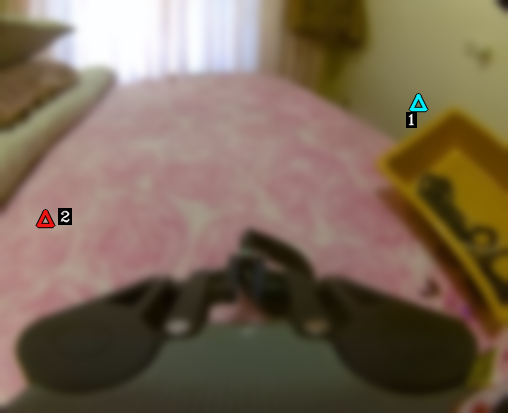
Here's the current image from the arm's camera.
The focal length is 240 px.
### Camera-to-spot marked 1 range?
About 1101 mm.

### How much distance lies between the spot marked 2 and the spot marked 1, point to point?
About 1717 mm.

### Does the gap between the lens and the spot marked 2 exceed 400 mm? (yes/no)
No.

